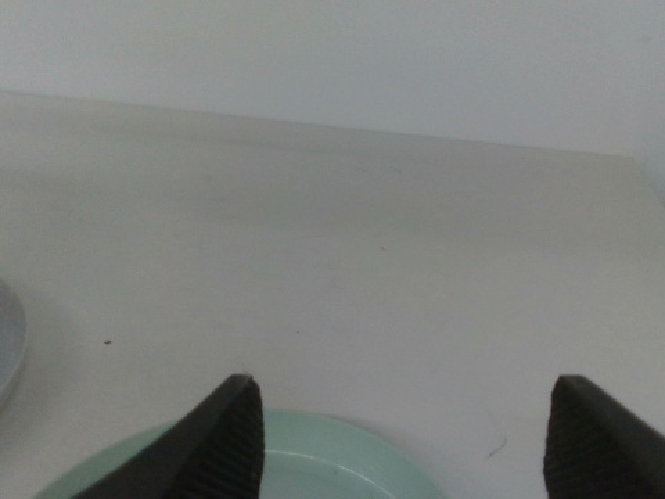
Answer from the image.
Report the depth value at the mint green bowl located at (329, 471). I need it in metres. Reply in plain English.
Seen from the camera, the mint green bowl located at (329, 471) lies at a depth of 0.278 metres.

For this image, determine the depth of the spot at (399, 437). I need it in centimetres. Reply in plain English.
The camera sees the spot at (399, 437) at a depth of 30.4 centimetres.

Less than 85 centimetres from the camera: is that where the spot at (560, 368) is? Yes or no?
Yes

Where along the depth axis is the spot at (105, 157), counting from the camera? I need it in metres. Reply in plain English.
The spot at (105, 157) appears at a camera distance of 0.555 metres.

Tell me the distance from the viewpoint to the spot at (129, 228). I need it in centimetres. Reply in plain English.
The estimated depth of the spot at (129, 228) from the camera is 45.9 centimetres.

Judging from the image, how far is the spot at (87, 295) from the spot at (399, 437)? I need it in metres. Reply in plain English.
The spot at (399, 437) lies at a distance from the spot at (87, 295) of about 0.209 metres.

